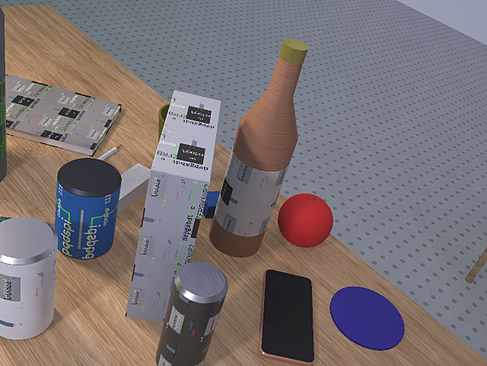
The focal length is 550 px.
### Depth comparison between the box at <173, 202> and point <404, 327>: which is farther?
Point <404, 327>.

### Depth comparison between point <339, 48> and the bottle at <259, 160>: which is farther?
Point <339, 48>.

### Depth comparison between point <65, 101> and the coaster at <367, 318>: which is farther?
Point <65, 101>.

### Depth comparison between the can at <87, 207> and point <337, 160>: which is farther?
Point <337, 160>.

